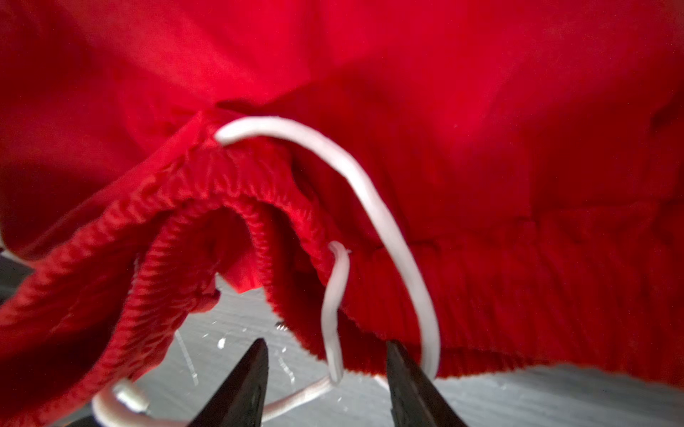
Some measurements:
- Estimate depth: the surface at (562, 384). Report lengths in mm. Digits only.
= 96
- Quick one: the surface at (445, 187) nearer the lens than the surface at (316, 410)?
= yes
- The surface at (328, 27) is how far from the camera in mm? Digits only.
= 103
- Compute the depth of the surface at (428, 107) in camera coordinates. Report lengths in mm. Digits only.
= 98
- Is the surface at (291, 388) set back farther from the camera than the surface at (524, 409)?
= yes
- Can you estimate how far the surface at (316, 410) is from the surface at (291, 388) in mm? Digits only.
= 24
